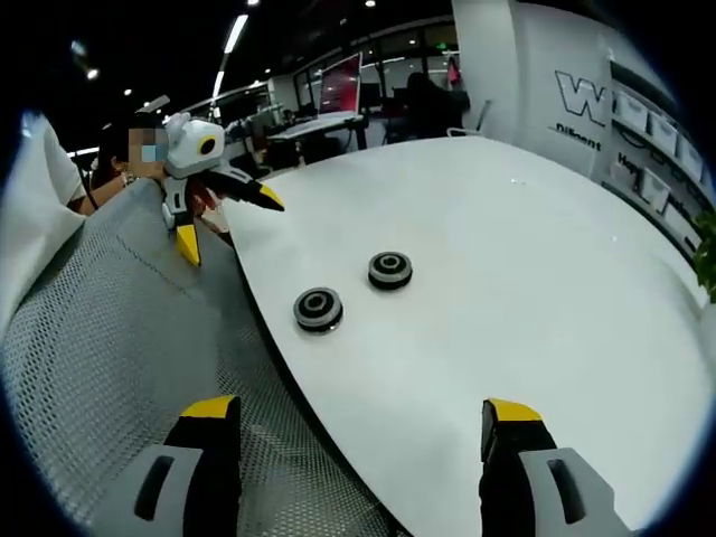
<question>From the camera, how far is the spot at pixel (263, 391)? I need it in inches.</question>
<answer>~6.4 inches.</answer>
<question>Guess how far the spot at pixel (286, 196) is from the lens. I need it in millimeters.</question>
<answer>~440 millimeters.</answer>
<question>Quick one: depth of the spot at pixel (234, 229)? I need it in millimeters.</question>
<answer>~367 millimeters.</answer>
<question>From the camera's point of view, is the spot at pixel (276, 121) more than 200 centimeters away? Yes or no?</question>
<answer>Yes.</answer>
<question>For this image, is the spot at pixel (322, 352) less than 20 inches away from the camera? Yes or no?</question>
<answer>Yes.</answer>
